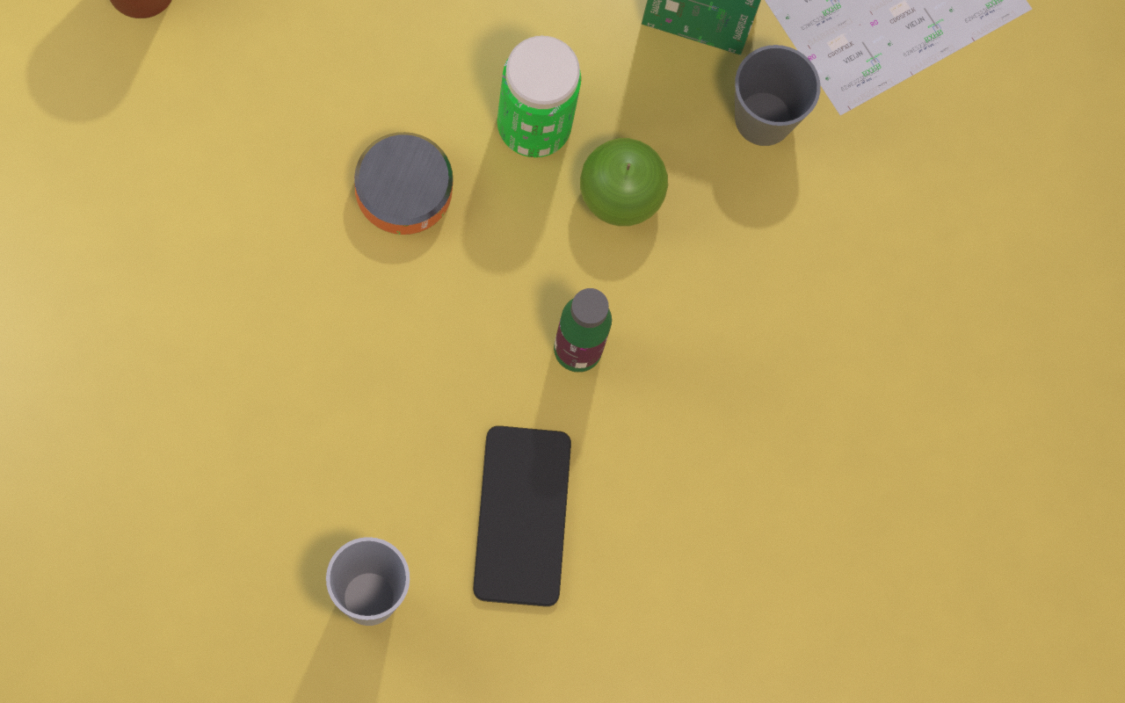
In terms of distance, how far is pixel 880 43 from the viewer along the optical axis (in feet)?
7.084

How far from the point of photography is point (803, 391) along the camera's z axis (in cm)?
206.9

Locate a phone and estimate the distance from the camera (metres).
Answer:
(522, 516), 2.015 metres

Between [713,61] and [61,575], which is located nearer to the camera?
[61,575]

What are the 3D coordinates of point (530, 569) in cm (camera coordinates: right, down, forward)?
(-2.7, 18.3, 200.4)

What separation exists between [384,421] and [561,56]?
0.343 m

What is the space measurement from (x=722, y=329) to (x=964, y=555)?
284 millimetres

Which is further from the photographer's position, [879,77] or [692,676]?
[879,77]

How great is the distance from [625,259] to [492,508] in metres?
0.252

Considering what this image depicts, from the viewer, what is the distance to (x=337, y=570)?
192.9cm

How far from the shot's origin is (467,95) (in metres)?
2.119

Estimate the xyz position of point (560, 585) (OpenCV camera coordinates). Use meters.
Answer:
(-0.002, 0.196, 2.004)

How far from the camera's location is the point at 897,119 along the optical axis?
7.026ft

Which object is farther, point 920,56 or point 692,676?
point 920,56

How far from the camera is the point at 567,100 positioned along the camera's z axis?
2.002m

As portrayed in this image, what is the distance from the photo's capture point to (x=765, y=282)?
6.866 feet

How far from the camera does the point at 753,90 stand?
212.5 centimetres

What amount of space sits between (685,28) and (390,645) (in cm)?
60.5
